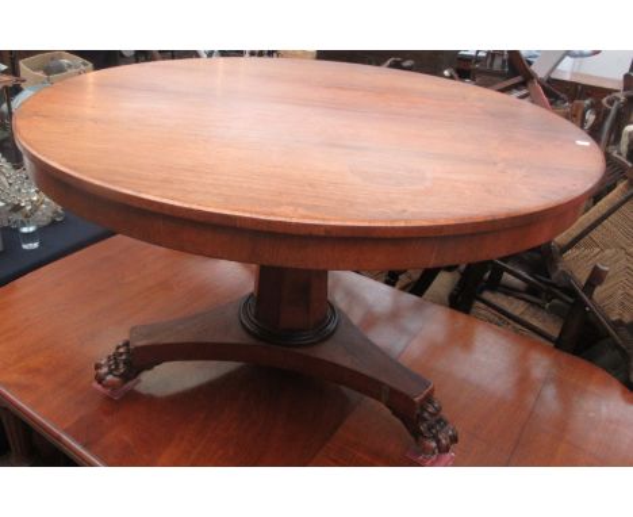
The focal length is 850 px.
Out of the wooden chair leg at (579,311) and the carved claw foot at (432,429), which one is the farther away?
=> the wooden chair leg
Give the depth of the dark wood table leg at (287,345) relative to the camera.
=> roughly 194 centimetres
ok so the point at (119,223) and the point at (11,223), which one is further away from the camera in this shot
=> the point at (11,223)
Work out how far the point at (319,395) is from the camera's viewpoint.
=> roughly 198 centimetres
What's the distance from my viewpoint to the point at (122,417)?
=> roughly 186 centimetres
